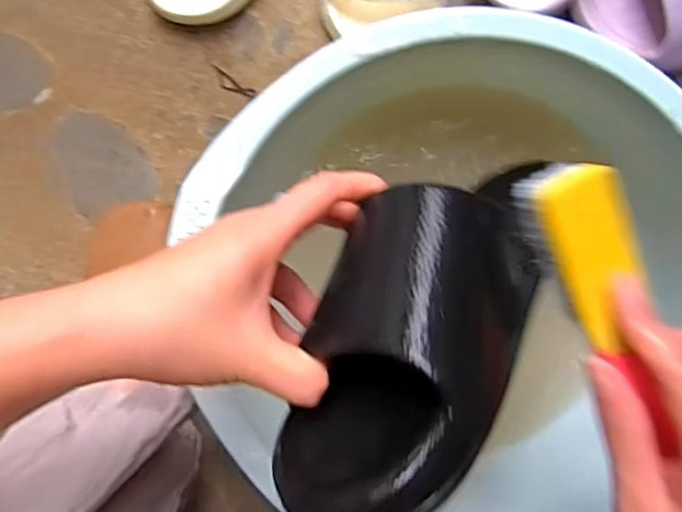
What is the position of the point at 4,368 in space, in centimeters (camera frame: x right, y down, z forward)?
(-12.2, 3.8, 23.0)

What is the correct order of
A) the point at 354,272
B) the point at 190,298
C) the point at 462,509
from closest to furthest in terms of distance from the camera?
the point at 190,298 → the point at 354,272 → the point at 462,509

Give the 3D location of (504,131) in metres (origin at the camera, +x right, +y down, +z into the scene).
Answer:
(0.131, -0.102, 0.454)

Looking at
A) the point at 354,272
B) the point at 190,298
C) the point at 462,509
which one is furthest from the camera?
the point at 462,509

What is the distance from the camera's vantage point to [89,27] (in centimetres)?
50.3

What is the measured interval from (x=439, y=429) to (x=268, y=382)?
0.07 meters

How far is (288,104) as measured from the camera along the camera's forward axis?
0.36 meters

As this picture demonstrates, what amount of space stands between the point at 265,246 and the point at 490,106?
0.871 ft

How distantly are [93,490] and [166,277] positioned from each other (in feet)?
0.50

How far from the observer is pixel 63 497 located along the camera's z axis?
32.1 centimetres

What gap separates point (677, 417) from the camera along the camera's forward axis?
0.24 metres

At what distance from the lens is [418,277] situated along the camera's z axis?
261 millimetres

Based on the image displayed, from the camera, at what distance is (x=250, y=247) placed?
26.0 centimetres

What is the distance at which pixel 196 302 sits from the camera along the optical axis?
0.810 feet

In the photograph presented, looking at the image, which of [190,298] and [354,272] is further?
[354,272]

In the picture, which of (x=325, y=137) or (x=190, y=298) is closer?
(x=190, y=298)

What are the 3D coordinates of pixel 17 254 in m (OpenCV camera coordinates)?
(-0.291, -0.007, 0.550)

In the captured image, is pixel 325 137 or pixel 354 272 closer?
pixel 354 272

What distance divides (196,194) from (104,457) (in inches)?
6.01

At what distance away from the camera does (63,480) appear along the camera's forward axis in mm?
331

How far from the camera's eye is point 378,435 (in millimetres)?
247

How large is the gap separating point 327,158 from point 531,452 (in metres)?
0.26
